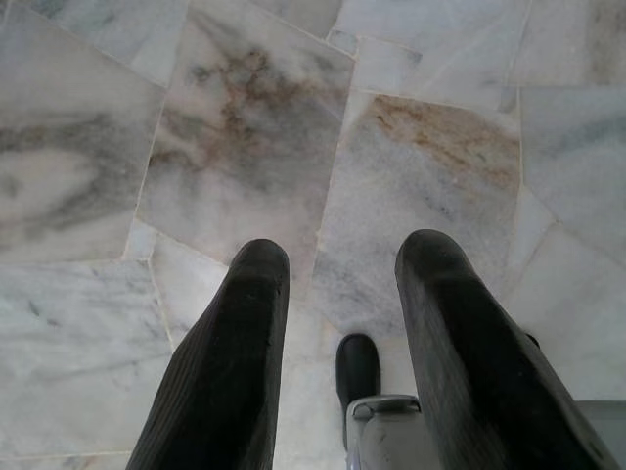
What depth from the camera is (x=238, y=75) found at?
69.4cm

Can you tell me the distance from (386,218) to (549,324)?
319 millimetres

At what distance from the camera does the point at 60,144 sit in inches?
27.14

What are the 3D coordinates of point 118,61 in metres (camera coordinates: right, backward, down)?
(-0.353, -0.699, -0.314)

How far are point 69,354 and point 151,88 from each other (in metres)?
0.479

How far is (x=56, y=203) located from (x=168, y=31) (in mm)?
360

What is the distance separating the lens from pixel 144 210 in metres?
0.680

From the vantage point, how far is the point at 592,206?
26.31 inches

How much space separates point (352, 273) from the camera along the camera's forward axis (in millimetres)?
665

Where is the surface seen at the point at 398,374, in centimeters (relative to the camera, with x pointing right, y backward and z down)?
(13.3, -65.3, 22.5)

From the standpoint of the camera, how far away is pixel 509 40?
2.276ft

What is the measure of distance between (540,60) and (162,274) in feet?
2.469

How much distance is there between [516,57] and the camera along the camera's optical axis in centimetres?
69.1

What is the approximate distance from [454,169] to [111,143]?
59.4cm

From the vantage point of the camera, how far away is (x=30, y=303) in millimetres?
674

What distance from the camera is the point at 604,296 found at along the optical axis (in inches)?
25.89

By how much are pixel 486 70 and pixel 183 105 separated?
1.751ft

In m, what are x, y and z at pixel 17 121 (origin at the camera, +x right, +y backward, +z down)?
(-0.531, -0.695, -0.205)
